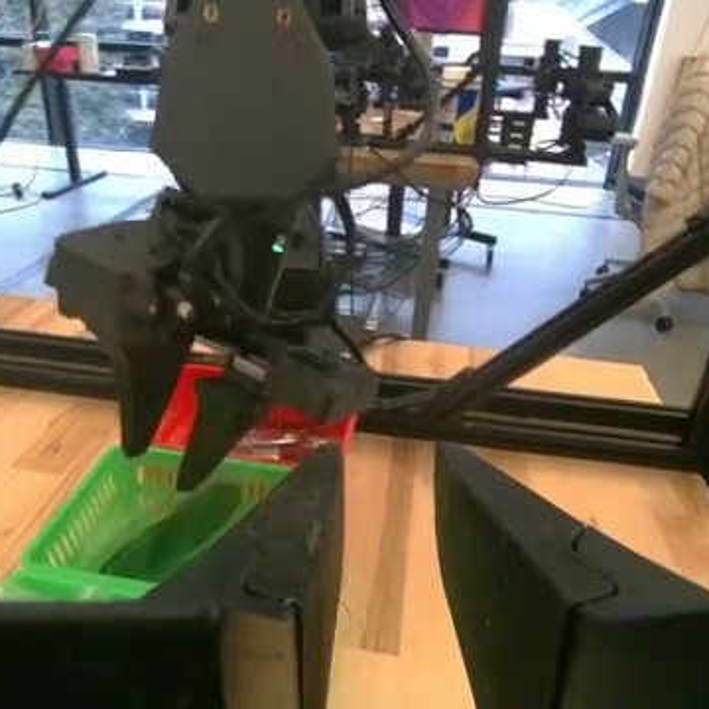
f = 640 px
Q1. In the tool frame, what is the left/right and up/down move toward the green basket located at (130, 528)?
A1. left 151 mm and down 196 mm

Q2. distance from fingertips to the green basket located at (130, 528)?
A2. 363 mm

